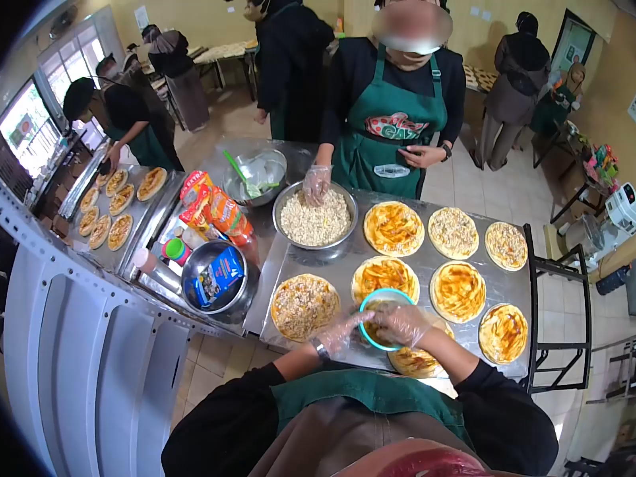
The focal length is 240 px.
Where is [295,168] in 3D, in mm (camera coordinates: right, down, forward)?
(-102, -306, 1045)

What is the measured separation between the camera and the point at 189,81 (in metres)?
2.180

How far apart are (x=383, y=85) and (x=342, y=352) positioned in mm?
698

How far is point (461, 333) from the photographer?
0.610 meters

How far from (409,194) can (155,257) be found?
950 mm

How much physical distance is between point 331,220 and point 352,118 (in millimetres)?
345

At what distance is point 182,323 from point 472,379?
74.5 cm

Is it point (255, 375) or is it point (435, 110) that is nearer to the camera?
point (255, 375)

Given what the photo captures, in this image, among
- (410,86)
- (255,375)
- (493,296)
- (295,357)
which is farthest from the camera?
(493,296)

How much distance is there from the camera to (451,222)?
29.81 inches

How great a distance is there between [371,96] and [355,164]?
27.6 cm

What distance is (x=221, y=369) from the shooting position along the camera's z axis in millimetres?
1277

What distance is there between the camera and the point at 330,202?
31.87 inches

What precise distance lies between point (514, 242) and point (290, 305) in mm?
819

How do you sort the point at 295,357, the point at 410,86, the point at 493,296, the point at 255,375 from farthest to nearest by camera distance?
1. the point at 493,296
2. the point at 410,86
3. the point at 295,357
4. the point at 255,375

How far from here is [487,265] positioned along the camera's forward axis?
2.262 feet

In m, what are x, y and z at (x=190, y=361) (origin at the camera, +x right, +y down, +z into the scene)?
(-0.891, 0.830, 1.348)

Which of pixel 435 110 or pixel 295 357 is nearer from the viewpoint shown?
pixel 295 357

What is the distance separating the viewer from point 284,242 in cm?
79.9

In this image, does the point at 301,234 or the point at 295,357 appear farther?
the point at 301,234

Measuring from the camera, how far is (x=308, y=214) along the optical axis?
0.793m

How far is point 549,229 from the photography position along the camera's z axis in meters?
1.472

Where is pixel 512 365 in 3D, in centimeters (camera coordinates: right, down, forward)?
(61.5, 42.1, 51.6)
